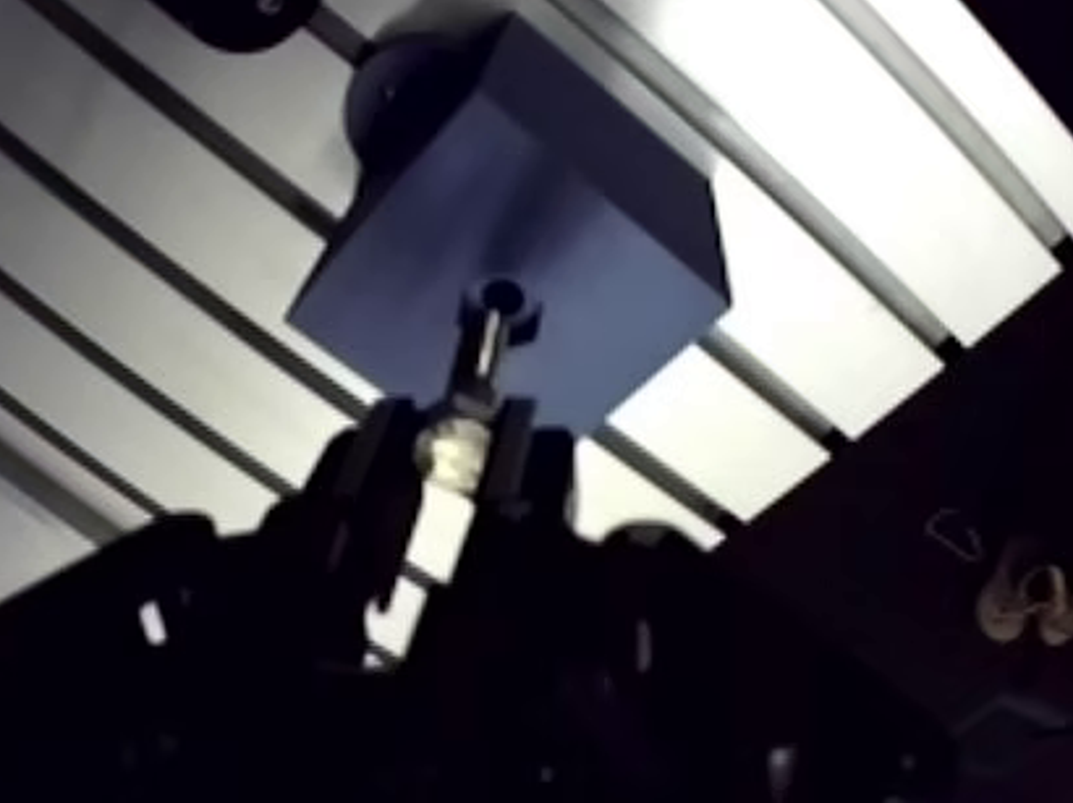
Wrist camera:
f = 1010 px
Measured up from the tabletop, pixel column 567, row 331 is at 71 mm.
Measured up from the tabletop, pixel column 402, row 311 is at 71 mm.
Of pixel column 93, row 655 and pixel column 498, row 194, pixel column 93, row 655 is higher.
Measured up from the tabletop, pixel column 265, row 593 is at 187 mm.
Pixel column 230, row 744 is 212 mm above the tabletop.
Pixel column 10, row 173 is 0 mm above the tabletop.
